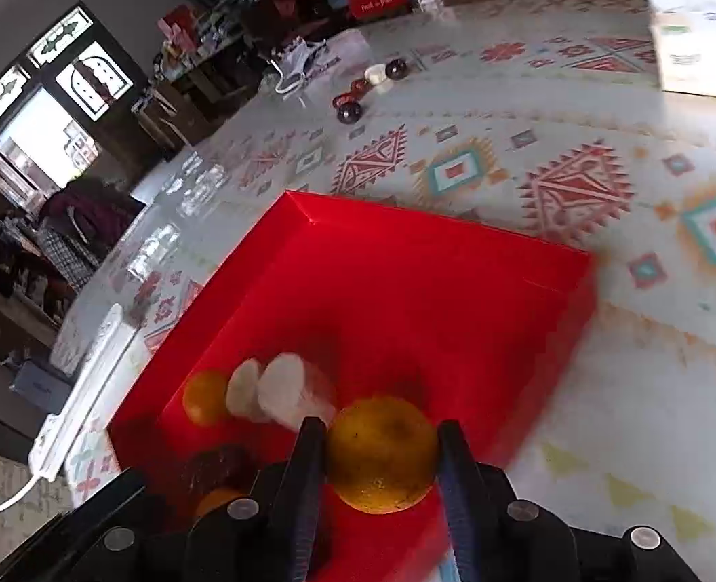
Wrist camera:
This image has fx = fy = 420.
the shallow red cardboard tray at 519,289 → the small bumpy-skinned tangerine at 382,455 length (millimetres) = 126
point 354,213 → point 677,412 length (millimetres) = 211
point 211,353 → point 623,213 length (millimetres) = 285
point 604,558 → point 578,427 length (millimetres) = 93
far object point 677,412 vs the shallow red cardboard tray at 519,289 = shallow red cardboard tray at 519,289
larger camera distance point 578,427 or the small bumpy-skinned tangerine at 382,455 = point 578,427
point 348,574 vs point 623,213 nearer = point 348,574
